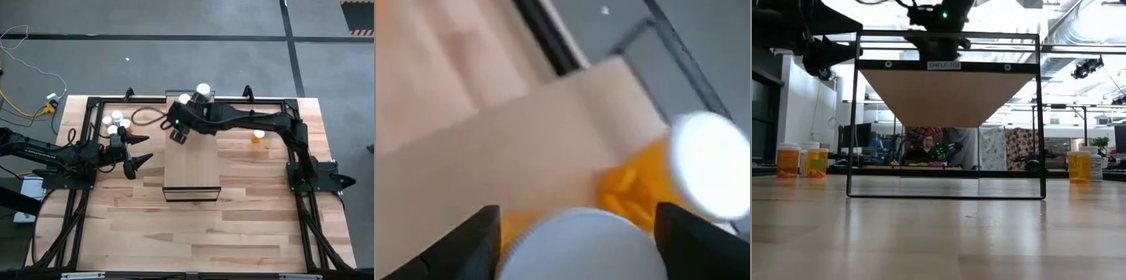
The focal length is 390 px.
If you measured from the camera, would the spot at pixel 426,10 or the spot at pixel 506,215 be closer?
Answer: the spot at pixel 506,215
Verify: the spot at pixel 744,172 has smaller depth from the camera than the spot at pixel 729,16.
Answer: yes
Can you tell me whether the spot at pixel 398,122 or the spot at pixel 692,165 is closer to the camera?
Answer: the spot at pixel 692,165
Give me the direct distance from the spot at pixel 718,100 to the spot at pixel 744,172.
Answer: around 166.7 centimetres
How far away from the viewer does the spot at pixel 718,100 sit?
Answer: around 170.8 centimetres
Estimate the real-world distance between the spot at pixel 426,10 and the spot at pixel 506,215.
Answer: around 25.3 centimetres
